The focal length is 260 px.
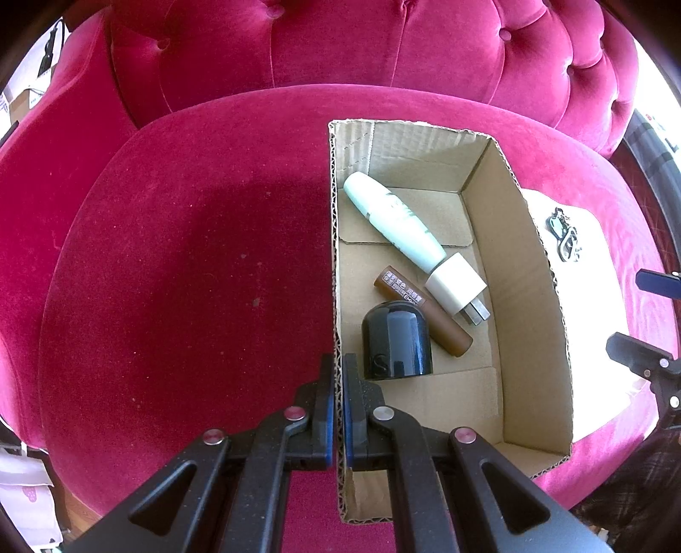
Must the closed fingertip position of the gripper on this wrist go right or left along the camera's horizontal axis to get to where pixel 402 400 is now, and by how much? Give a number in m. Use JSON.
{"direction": "right", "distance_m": 0.041}

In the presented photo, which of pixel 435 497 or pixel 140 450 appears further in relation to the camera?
pixel 140 450

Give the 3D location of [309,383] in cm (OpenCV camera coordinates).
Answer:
(-1.0, 3.4, 9.8)

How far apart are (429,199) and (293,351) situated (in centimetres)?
15.7

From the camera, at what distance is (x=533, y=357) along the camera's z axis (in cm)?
11.9

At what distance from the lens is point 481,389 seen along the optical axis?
0.487 feet

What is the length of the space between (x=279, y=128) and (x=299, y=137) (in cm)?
3.3

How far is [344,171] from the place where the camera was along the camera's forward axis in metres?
0.183

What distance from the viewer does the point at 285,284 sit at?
178 mm

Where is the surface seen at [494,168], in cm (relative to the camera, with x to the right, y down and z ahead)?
(11.2, -8.9, 14.6)

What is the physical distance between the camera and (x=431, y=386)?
0.494ft

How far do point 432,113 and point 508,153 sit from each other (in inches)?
4.27

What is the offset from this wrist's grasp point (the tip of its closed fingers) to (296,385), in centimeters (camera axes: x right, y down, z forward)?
(-2.4, 2.0, 2.3)

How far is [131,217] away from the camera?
0.670ft

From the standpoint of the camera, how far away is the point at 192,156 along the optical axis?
0.234 meters

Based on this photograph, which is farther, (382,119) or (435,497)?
(382,119)

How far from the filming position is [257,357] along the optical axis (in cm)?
16.0

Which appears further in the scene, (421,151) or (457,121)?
(457,121)

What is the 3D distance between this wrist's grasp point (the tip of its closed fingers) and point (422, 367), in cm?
4.4

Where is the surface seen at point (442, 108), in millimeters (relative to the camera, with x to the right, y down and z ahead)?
(141, -250, 267)

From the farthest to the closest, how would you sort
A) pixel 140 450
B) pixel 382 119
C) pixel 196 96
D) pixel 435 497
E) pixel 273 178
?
pixel 196 96, pixel 382 119, pixel 273 178, pixel 140 450, pixel 435 497

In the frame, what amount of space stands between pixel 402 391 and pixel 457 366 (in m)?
0.041

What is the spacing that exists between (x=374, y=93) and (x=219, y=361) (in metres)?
0.358

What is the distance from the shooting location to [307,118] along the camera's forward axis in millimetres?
252

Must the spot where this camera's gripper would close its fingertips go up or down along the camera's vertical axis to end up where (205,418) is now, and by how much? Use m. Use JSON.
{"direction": "down", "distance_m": 0.045}

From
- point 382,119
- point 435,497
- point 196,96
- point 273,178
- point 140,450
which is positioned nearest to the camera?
point 435,497

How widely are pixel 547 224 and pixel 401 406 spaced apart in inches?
8.93
